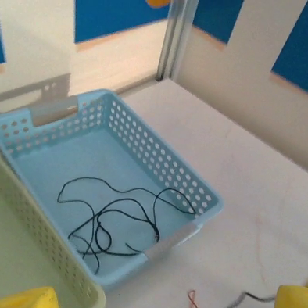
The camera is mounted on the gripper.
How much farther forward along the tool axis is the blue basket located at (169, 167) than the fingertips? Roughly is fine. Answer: Roughly 39cm ahead of the tips.
